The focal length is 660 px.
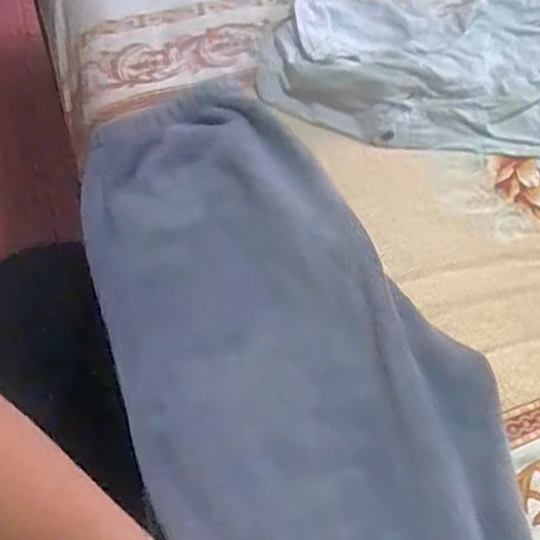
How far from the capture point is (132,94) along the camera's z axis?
75.3cm

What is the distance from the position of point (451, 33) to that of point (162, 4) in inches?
14.29

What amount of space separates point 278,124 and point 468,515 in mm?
390

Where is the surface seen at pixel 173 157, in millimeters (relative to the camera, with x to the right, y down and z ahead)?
(-90, -104, 613)

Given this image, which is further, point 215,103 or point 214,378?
point 215,103

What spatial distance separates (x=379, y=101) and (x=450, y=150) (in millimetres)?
94

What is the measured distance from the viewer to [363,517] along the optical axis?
0.427 m

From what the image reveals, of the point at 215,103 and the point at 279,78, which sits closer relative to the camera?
the point at 215,103

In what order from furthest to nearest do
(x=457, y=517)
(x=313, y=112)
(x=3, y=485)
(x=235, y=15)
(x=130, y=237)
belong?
(x=235, y=15) > (x=313, y=112) > (x=130, y=237) > (x=457, y=517) > (x=3, y=485)

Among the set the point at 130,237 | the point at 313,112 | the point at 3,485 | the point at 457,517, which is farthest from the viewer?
the point at 313,112

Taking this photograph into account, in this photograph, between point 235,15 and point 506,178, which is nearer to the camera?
point 506,178

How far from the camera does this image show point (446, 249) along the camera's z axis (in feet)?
2.045

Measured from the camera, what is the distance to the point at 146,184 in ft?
1.970

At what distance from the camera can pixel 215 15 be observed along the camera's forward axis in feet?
2.717

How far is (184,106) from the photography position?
2.106 feet

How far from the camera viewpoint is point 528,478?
0.472 meters

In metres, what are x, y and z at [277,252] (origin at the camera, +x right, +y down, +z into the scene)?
(0.006, -0.015, 0.558)

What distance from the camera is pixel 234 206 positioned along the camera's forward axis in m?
0.584

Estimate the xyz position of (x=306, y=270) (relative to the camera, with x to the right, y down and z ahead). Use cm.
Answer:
(3.0, 0.1, 54.8)

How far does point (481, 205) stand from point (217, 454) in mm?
377

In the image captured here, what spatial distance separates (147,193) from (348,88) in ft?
0.819

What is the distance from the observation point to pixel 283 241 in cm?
56.2

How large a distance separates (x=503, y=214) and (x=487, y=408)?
0.258m
